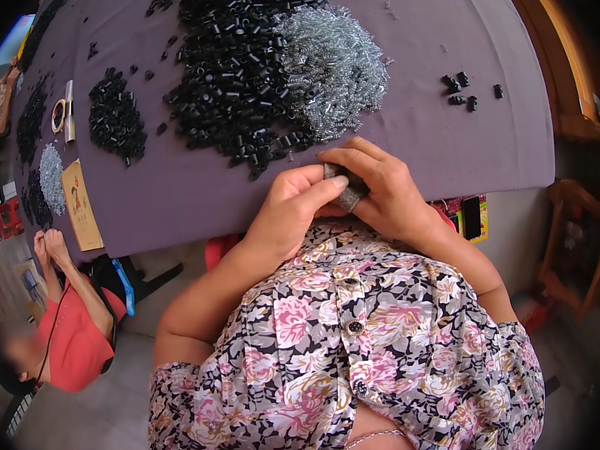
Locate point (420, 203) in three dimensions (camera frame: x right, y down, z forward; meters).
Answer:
(0.125, -0.024, 0.215)

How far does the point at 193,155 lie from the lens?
0.931 feet

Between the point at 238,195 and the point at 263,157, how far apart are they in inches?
2.57

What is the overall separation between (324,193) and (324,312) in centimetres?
10.3

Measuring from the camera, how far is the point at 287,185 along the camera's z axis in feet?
0.724

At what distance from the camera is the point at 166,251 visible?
1.064 meters

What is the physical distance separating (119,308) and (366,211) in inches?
33.44

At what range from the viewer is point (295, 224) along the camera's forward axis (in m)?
0.206

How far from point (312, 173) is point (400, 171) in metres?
0.088

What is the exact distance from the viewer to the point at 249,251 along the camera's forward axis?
0.221 metres

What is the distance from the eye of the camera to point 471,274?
229mm

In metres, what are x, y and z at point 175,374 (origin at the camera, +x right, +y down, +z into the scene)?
(-0.129, 0.153, 0.175)

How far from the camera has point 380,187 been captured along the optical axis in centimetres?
19.7

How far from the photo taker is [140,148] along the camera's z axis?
0.273m

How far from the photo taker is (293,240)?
0.212m

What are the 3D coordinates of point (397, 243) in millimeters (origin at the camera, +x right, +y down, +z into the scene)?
(122, 23, 270)

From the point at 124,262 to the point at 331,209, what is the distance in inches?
33.00
